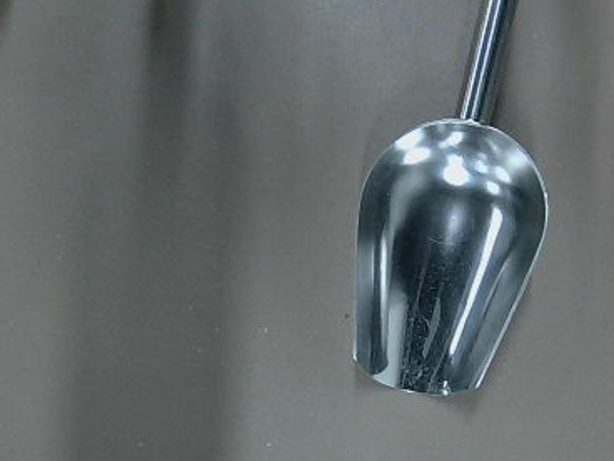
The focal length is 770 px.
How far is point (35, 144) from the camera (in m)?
0.43
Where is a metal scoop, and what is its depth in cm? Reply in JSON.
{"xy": [449, 258], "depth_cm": 41.4}
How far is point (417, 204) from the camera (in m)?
0.41
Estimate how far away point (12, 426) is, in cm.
42.6
